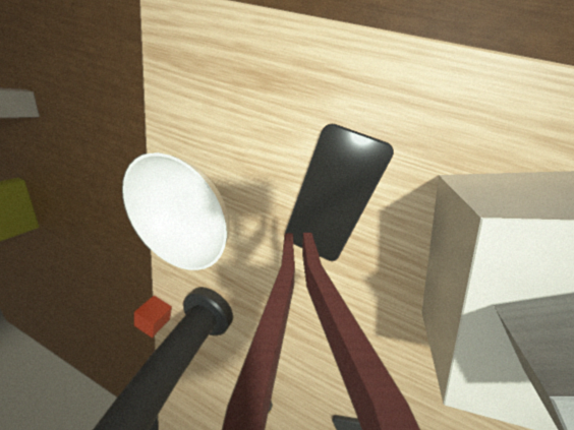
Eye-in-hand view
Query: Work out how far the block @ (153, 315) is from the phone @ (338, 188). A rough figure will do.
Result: 41 cm
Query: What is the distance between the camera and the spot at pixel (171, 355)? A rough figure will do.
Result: 30 cm
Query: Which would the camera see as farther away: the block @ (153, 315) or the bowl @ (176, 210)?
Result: the block
